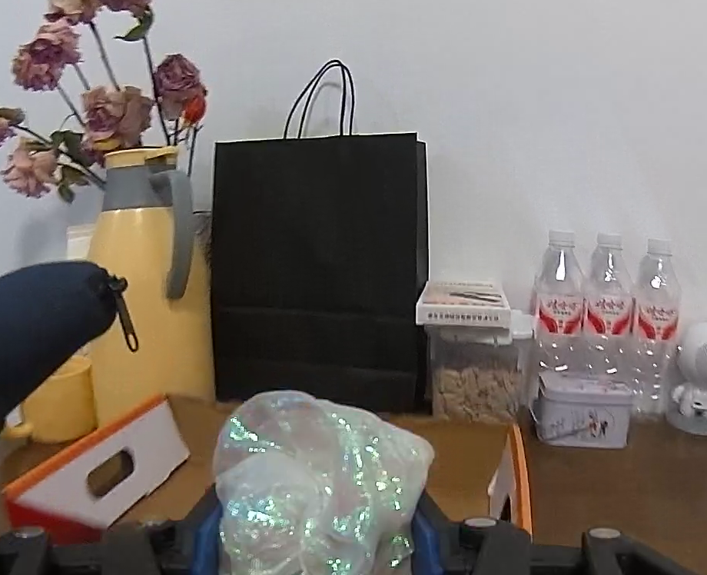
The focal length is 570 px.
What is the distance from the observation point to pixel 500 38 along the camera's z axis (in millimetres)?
675

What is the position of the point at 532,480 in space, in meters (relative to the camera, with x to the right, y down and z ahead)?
(0.173, 0.179, 0.504)

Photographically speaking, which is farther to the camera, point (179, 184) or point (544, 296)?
point (544, 296)

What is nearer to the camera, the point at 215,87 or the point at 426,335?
the point at 426,335

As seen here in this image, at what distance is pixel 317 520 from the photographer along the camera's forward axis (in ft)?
0.361

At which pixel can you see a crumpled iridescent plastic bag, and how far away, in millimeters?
[316, 514], 111 millimeters

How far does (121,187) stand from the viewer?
55.9cm

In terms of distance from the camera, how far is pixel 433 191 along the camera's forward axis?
724 mm

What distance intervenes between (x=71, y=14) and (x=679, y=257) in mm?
804

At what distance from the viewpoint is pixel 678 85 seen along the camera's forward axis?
0.626 m

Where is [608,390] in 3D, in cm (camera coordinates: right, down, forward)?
(28.0, 10.6, 57.5)

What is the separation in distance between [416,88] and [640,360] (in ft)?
1.446

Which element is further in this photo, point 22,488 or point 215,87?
point 215,87

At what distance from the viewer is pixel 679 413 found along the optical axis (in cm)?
63.5

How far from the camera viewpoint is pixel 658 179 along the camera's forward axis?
65.1 cm

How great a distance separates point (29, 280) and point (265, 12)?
689 millimetres

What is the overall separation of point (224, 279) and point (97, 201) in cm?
32.4

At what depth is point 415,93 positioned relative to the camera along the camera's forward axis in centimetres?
71.2
